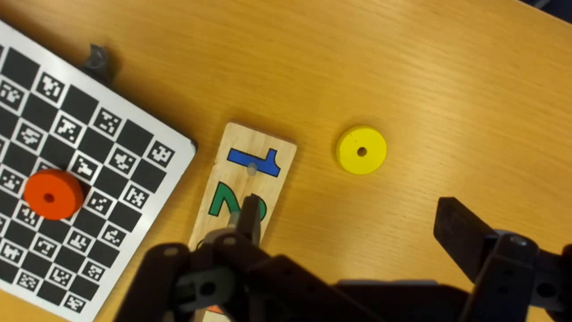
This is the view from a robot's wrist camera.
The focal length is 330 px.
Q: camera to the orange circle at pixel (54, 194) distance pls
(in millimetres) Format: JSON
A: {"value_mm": 229}
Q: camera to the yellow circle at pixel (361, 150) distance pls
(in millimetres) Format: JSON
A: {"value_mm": 248}
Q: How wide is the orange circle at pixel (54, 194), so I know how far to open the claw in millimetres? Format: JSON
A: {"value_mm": 37}
